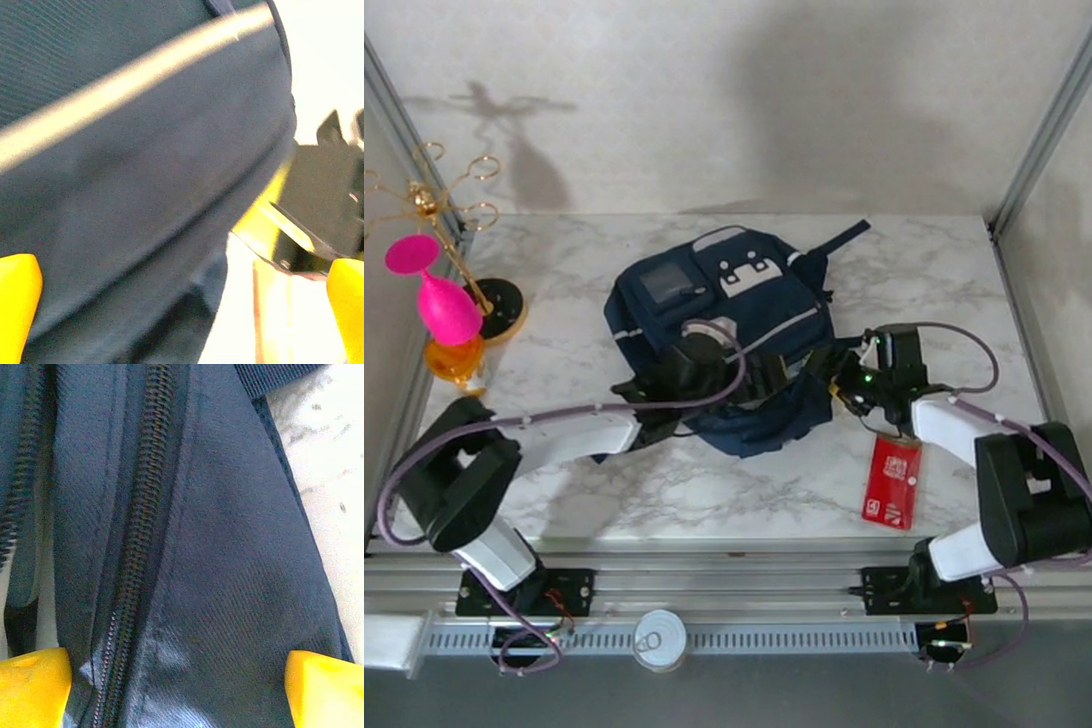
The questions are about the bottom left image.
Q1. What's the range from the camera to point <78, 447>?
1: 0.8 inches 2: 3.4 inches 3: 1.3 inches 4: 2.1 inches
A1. 2

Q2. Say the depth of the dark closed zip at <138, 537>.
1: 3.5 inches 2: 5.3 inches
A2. 1

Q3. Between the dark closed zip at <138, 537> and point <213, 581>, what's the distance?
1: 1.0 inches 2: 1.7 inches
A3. 1

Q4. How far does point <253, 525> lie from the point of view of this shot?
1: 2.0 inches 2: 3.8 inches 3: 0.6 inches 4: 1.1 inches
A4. 2

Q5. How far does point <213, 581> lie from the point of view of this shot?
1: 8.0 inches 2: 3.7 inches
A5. 2

